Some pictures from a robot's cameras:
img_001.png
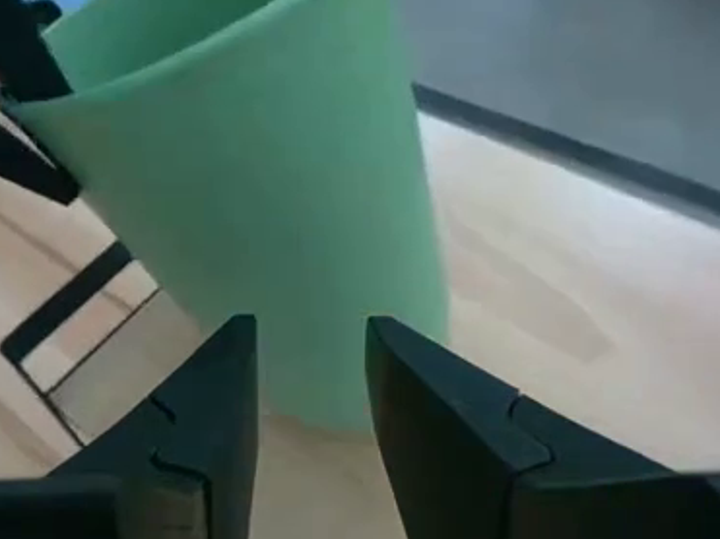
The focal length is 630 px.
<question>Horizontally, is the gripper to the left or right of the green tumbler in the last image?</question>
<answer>Right</answer>
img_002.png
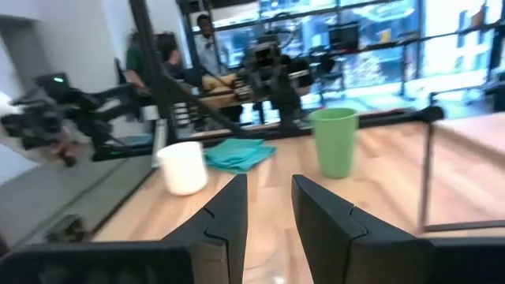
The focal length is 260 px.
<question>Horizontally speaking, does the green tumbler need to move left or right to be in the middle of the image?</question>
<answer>Left</answer>
